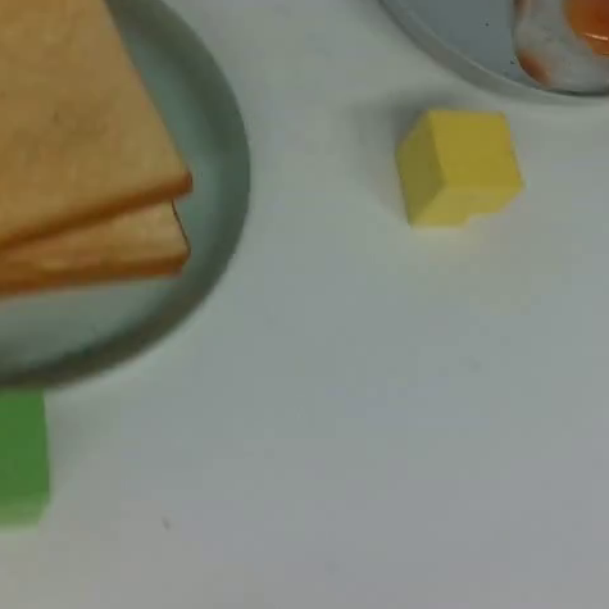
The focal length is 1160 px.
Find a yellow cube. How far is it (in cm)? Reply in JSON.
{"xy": [458, 163], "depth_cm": 43.6}
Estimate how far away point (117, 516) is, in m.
0.366
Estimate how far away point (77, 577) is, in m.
0.354
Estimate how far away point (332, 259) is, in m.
0.437
